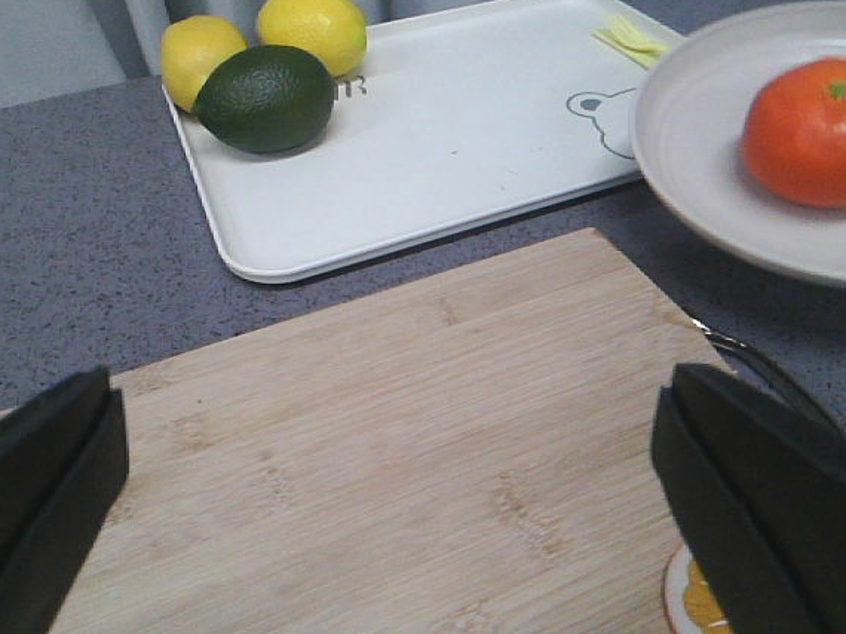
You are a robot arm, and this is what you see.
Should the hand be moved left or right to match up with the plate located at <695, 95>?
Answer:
right
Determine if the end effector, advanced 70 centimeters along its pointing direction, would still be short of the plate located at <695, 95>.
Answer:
No
